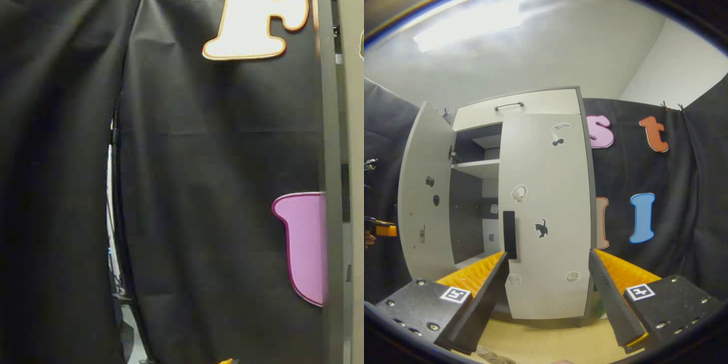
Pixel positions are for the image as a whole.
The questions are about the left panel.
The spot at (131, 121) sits seventy-four centimetres from the camera.
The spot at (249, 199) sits sixty-six centimetres from the camera.
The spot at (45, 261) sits fifty-nine centimetres from the camera.
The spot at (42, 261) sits fifty-eight centimetres from the camera.
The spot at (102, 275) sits sixty-seven centimetres from the camera.
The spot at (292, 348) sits sixty-two centimetres from the camera.
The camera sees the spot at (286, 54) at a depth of sixty-four centimetres.
